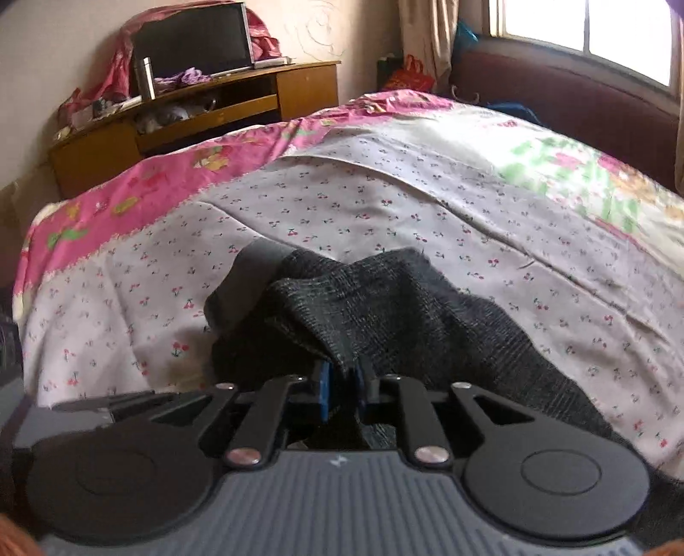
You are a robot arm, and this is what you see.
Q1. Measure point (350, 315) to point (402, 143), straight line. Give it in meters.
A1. Approx. 0.493 m

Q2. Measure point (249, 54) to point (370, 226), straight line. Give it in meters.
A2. Approx. 1.543 m

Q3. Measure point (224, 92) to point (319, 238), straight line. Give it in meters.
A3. Approx. 1.249 m

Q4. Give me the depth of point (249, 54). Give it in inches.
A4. Approx. 49.9 in

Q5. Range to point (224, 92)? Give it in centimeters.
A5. Approx. 115.7 cm

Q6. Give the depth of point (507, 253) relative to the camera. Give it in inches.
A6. Approx. 13.5 in

